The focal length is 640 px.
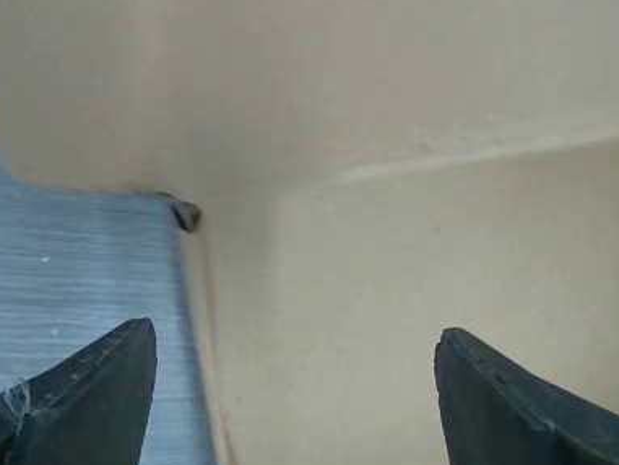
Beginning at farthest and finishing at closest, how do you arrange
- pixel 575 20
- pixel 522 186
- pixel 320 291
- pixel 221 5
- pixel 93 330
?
pixel 522 186
pixel 320 291
pixel 93 330
pixel 575 20
pixel 221 5

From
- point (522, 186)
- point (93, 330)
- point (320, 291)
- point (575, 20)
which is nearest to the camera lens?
point (575, 20)

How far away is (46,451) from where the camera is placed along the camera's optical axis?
3.35 inches

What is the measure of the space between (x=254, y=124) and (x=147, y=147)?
0.037 meters

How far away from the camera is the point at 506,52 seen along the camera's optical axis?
0.237 m

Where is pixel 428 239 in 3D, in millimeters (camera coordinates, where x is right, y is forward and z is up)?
(55, 296, -4)

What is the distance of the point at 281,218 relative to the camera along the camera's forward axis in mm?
274

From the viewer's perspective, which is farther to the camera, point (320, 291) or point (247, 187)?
point (320, 291)

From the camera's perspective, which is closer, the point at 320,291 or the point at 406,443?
the point at 320,291

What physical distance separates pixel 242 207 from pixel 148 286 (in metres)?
0.051

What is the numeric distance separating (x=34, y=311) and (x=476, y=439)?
0.648 ft

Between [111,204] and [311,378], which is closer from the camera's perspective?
[111,204]

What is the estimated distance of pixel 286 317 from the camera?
0.926 feet

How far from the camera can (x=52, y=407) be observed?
91mm

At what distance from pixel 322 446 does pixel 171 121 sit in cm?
17.4

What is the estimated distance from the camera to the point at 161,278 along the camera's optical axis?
0.264 metres

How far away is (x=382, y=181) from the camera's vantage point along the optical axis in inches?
11.22

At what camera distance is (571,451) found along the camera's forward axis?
7.5cm

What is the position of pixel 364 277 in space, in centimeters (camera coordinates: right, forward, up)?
(2.5, 29.0, -2.1)

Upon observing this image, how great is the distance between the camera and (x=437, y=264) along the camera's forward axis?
30.0cm

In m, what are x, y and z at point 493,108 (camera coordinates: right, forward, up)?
(0.069, 0.244, 0.047)

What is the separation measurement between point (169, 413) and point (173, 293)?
2.15 inches

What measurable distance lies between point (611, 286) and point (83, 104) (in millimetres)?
274
